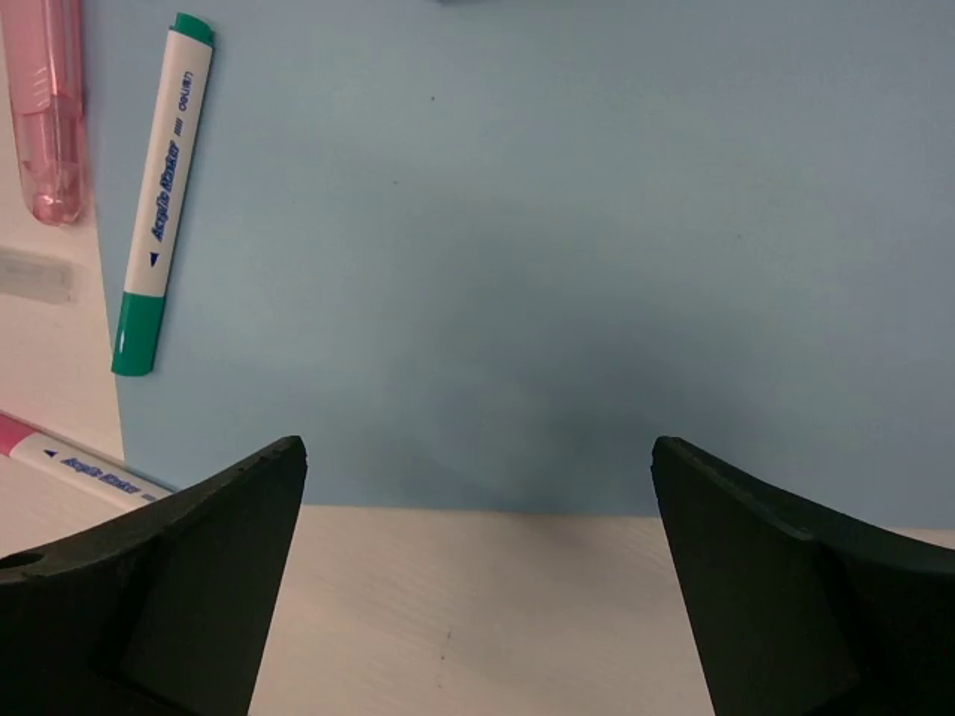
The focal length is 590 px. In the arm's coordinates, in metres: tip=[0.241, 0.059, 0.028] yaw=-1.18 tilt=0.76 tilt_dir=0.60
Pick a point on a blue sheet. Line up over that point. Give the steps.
Blue sheet: at (502, 242)
Spot straight below the gripper: (503, 422)
Error right in the image ≈ 0.000 m
Error up in the image ≈ 0.057 m
Image right, in the arm's axes = (cos(yaw), sin(yaw)) = (cos(-1.18), sin(-1.18)) = (0.381, -0.925)
Image up, in the arm's axes = (-sin(yaw), cos(yaw)) = (0.925, 0.381)
Move = error right × image right + error up × image up = 0.000 × (0.381, -0.925) + 0.057 × (0.925, 0.381) = (0.053, 0.022) m
New position = tip + move = (0.241, 0.059) + (0.053, 0.022) = (0.294, 0.081) m
Length of the move = √(0.053² + 0.022²) = 0.057 m
Already lined up (within 0.02 m)? 0.057 ≥ 0.02, so no
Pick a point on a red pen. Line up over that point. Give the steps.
Red pen: at (41, 29)
Spot straight below the gripper: (503, 422)
Error right in the image ≈ -0.154 m
Error up in the image ≈ 0.130 m
Image right, in the arm's axes = (cos(yaw), sin(yaw)) = (cos(-1.18), sin(-1.18)) = (0.381, -0.925)
Image up, in the arm's axes = (-sin(yaw), cos(yaw)) = (0.925, 0.381)
Move = error right × image right + error up × image up = -0.154 × (0.381, -0.925) + 0.130 × (0.925, 0.381) = (0.062, 0.192) m
New position = tip + move = (0.241, 0.059) + (0.062, 0.192) = (0.303, 0.251) m
Length of the move = √(0.062² + 0.192²) = 0.202 m
Already lined up (within 0.02 m)? 0.202 ≥ 0.02, so no
